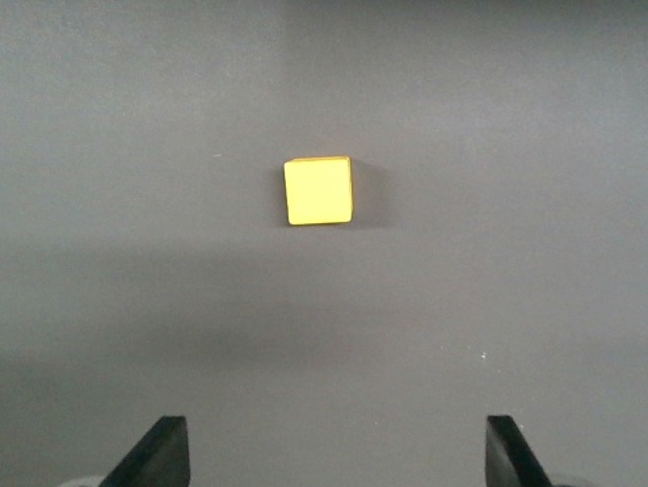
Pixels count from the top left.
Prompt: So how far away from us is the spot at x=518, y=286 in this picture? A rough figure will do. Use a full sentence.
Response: The camera depth at the spot at x=518, y=286 is 462 millimeters.

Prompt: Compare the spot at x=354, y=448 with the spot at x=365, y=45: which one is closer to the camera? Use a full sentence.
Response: Looking at the spot at x=354, y=448 and the spot at x=365, y=45, the camera sits closer to the spot at x=365, y=45.

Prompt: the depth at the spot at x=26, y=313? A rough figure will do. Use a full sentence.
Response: The camera sees the spot at x=26, y=313 at a depth of 504 millimeters.

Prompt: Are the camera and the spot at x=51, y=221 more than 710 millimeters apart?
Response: No.

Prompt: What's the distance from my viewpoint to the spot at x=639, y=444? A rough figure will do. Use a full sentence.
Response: The camera depth at the spot at x=639, y=444 is 486 millimeters.

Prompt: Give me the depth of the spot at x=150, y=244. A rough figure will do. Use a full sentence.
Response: From the viewpoint of this photo, the spot at x=150, y=244 is 480 millimeters away.

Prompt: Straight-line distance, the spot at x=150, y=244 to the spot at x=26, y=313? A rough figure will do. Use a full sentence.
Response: Measured point to point, the spot at x=150, y=244 and the spot at x=26, y=313 are 143 millimeters apart.

